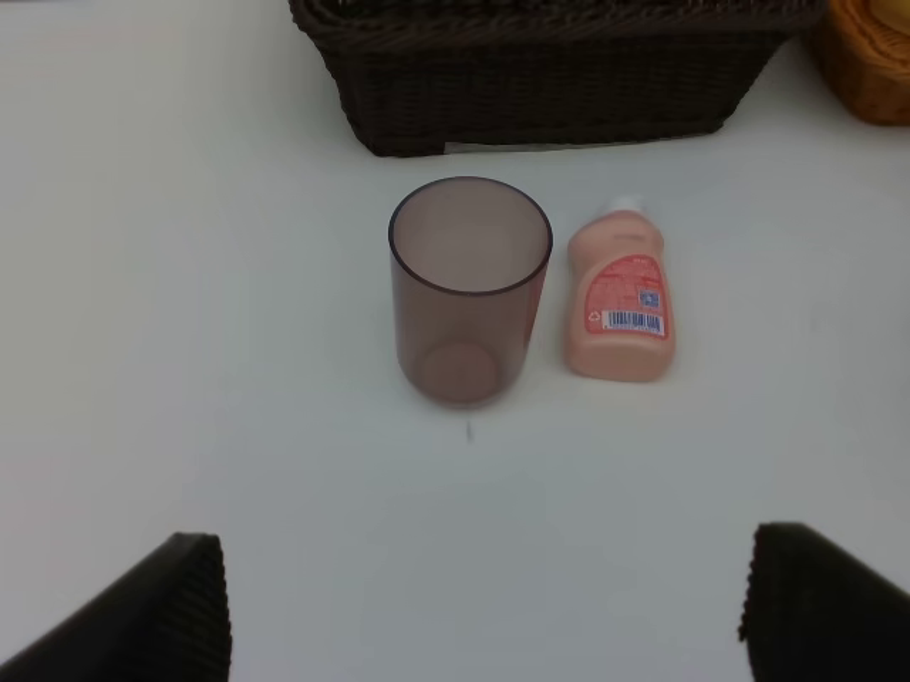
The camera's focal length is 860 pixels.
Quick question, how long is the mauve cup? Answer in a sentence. It's about 10.9 centimeters long.
